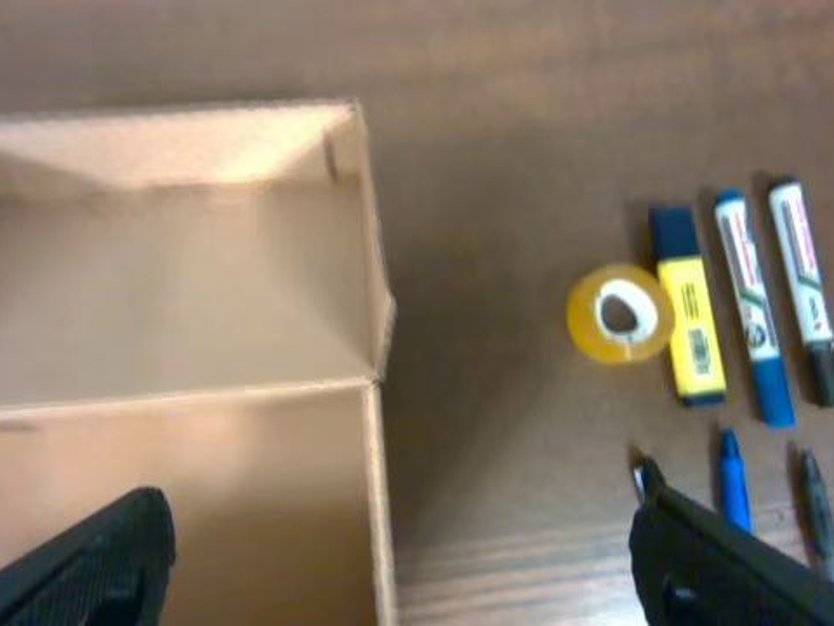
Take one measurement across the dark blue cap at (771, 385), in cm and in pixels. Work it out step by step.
True size ≈ 3.8 cm
Endpoints: (766, 360), (780, 427)
Size in pixels = √((780 − 766)² + (427 − 360)²) = 68 px
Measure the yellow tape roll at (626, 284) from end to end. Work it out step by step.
True size ≈ 5.9 cm
Endpoints: (567, 313), (673, 313)
Size in pixels = 673 − 567 = 106 px
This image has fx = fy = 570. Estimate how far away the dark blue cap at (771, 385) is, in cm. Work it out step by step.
Distance from the camera = focal length × true size / size in pixels = 570 × 3.8 / 68 = 31.9 cm
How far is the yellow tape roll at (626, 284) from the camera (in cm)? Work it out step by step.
Distance from the camera = focal length × true size / size in pixels = 570 × 5.9 / 106 = 31.7 cm
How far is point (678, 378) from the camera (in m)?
0.321
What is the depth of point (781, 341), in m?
0.338
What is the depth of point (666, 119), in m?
0.361
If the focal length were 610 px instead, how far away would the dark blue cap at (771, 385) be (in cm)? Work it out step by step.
Distance from the camera = focal length × true size / size in pixels = 610 × 3.8 / 68 = 34.1 cm
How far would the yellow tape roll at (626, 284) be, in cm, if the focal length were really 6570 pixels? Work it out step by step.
Distance from the camera = focal length × true size / size in pixels = 6570 × 5.9 / 106 = 365.7 cm
